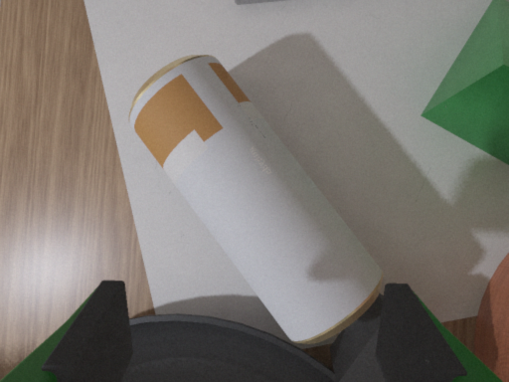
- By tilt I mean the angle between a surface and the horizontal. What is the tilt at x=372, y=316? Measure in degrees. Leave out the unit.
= 90
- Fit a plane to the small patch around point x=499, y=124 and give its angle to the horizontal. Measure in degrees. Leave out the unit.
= 90
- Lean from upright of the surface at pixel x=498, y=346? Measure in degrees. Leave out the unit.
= 5
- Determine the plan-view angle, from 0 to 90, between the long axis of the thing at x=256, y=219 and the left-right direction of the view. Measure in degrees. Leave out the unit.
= 52
